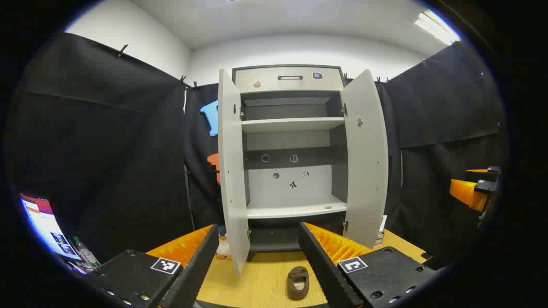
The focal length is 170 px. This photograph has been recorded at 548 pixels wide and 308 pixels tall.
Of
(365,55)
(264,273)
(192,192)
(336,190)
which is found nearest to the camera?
(264,273)

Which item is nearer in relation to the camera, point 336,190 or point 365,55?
point 336,190

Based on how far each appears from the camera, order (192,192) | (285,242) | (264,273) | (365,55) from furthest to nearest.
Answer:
1. (365,55)
2. (192,192)
3. (285,242)
4. (264,273)

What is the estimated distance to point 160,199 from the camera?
2.899ft

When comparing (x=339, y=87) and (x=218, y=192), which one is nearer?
(x=339, y=87)

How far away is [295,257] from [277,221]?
0.290 meters

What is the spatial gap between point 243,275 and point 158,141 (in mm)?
1059

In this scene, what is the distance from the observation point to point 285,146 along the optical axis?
3.211ft

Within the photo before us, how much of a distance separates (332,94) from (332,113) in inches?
5.24

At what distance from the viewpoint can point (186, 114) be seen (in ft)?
3.956

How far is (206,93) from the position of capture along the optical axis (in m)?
1.263

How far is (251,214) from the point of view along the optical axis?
691 mm

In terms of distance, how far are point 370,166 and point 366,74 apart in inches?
13.99

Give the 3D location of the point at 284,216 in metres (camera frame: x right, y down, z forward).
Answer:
(0.050, 0.308, 0.664)

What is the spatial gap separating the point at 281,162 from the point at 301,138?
20.8 cm

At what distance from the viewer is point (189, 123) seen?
1211 millimetres

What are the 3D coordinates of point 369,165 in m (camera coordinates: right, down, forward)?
(0.334, 0.044, 0.503)

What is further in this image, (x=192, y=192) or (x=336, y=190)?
(x=192, y=192)

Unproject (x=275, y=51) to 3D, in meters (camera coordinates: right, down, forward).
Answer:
(0.045, -1.414, 1.645)

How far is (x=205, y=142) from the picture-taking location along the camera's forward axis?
4.023 feet

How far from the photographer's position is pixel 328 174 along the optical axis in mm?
997

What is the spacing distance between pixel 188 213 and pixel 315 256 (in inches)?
51.53

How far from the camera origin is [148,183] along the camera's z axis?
81.5 cm
